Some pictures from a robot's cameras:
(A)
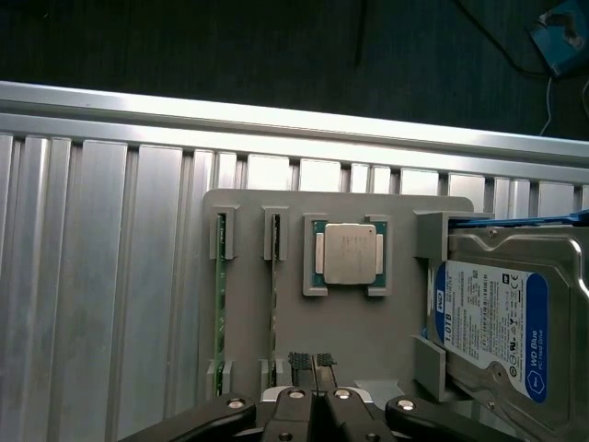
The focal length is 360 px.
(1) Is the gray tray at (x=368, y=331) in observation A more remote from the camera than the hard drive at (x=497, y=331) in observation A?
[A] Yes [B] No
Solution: [A] Yes
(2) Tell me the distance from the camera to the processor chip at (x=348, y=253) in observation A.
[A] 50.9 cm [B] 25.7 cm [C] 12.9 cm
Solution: [B] 25.7 cm
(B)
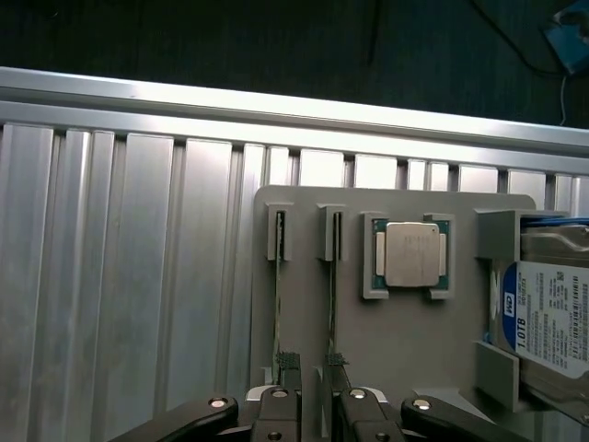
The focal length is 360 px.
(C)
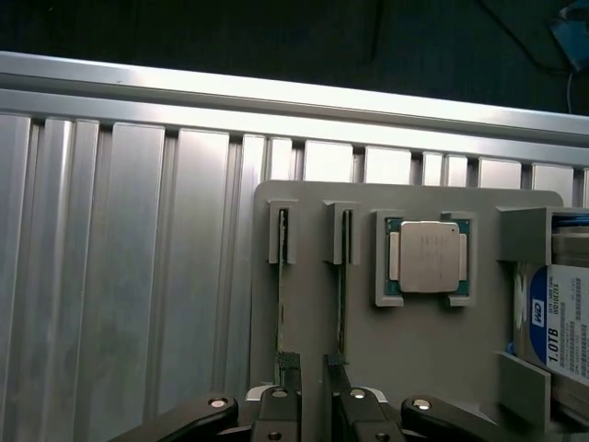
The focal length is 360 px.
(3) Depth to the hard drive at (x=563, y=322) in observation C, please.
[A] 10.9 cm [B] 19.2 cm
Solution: [B] 19.2 cm
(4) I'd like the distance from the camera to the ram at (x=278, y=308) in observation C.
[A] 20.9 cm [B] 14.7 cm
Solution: [A] 20.9 cm
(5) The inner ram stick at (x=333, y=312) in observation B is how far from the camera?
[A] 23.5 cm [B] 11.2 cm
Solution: [A] 23.5 cm
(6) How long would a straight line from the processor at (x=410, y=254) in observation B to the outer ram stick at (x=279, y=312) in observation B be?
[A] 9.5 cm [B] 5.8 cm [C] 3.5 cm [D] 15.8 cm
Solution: [A] 9.5 cm
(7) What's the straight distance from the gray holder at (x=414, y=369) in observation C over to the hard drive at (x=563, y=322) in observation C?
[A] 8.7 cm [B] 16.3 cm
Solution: [A] 8.7 cm
